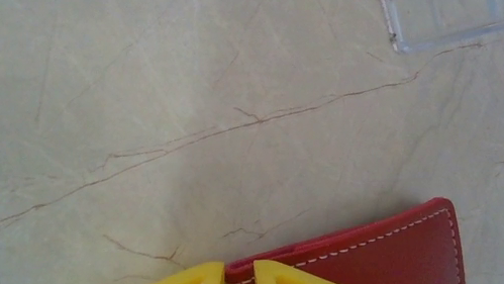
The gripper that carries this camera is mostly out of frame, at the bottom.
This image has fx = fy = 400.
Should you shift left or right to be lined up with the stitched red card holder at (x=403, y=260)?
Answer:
The stitched red card holder at (x=403, y=260) is positioned to the gripper's right.
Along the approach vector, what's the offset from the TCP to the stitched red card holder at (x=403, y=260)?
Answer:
Only counting the approach direction, the stitched red card holder at (x=403, y=260) is forward of the fingertip plane by 0.015 m.
